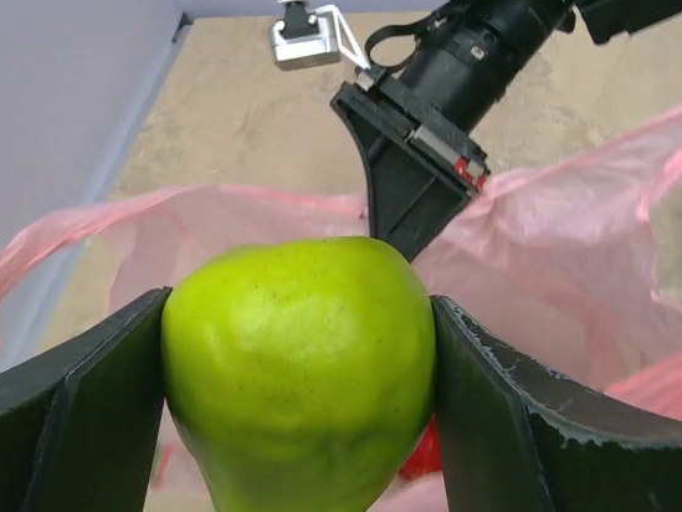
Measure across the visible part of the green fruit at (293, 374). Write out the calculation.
True size: about 5.7 cm
Edges: (165, 374), (434, 374)
Size in the image = 434 - 165 = 269 px
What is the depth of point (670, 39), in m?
0.62
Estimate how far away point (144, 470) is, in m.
0.11
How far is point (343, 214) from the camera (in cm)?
33.5
